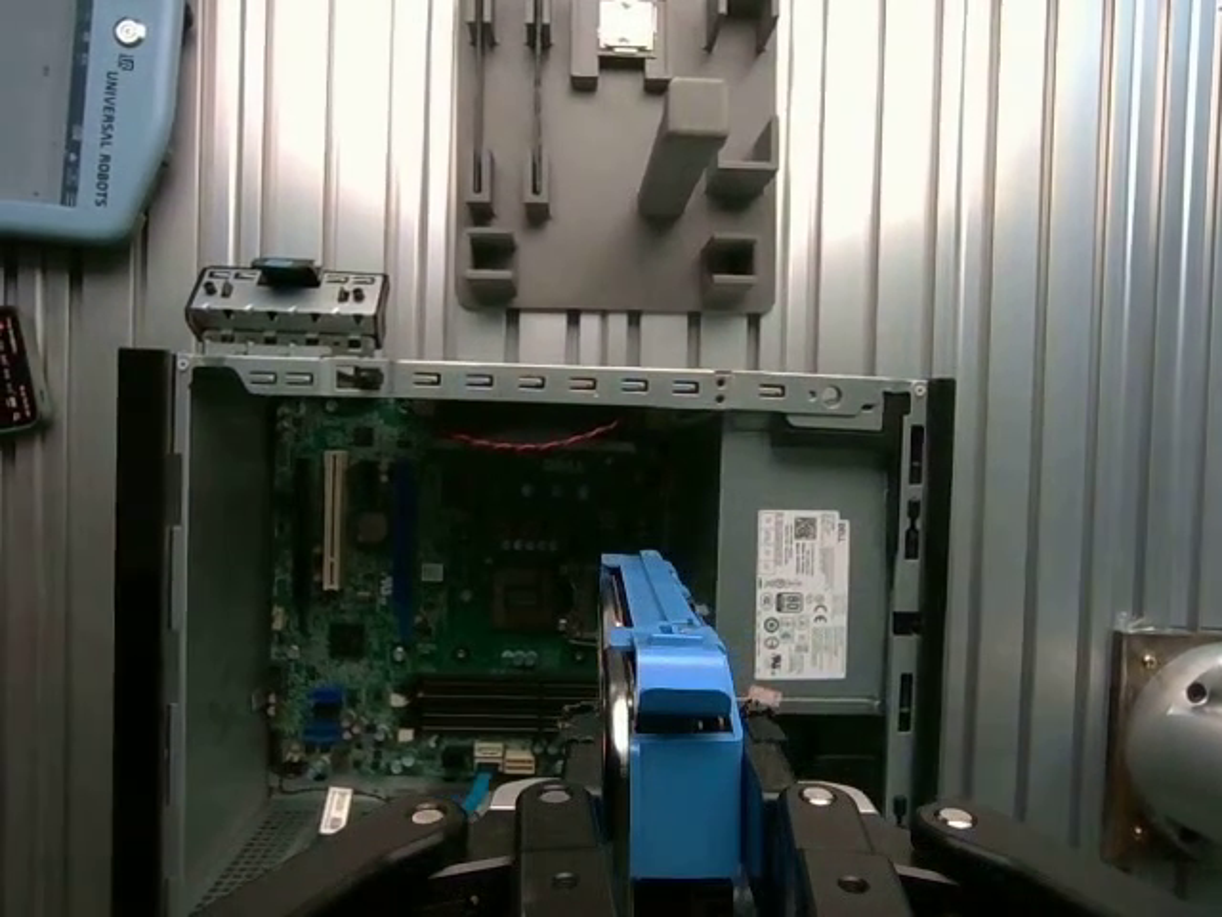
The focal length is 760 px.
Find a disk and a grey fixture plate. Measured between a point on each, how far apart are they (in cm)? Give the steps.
Disk: pixel (673, 746), depth: about 13.8 cm
Grey fixture plate: pixel (623, 170), depth: about 48.9 cm
Offset in the image plane: about 24.3 cm
Depth offset = 48.9 - 13.8 = 35.1 cm
Straight-line distance = sqrt(offset in the image plane^2 + depth offset^2) = sqrt(24.3^2 + 35.1^2) = 42.7 cm
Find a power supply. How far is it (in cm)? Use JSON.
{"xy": [802, 591], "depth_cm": 34.5}
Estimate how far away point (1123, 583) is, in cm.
51.9
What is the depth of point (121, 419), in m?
0.311
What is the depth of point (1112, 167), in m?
0.513
